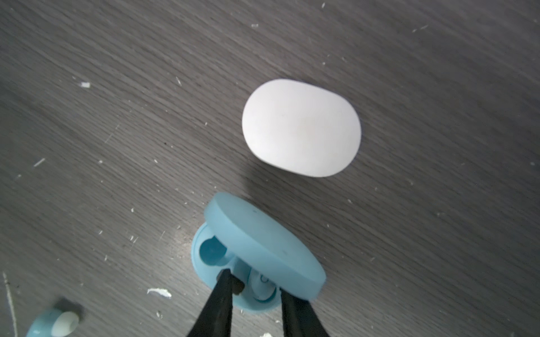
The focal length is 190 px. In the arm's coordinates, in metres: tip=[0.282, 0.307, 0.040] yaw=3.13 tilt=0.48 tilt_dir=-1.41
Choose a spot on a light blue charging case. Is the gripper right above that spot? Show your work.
Light blue charging case: pixel (240, 241)
Spot straight below the gripper: (256, 275)
Gap right in the picture ≈ -0.003 m
Gap up in the picture ≈ 0.027 m
Picture right, in the arm's axes = (cos(yaw), sin(yaw)) = (cos(3.13), sin(3.13)) = (-1.000, 0.012)
Picture up, in the arm's axes = (-sin(yaw), cos(yaw)) = (-0.012, -1.000)
Move = gap right × picture right + gap up × picture up = -0.003 × (-1.000, 0.012) + 0.027 × (-0.012, -1.000) = (0.003, -0.027) m
Target = tip + move = (0.282, 0.307) + (0.003, -0.027) = (0.285, 0.280) m
Length of the move = √(0.003² + (-0.027)²) = 0.027 m
Lined up (within 0.02 m)? 0.027 ≥ 0.02, so no
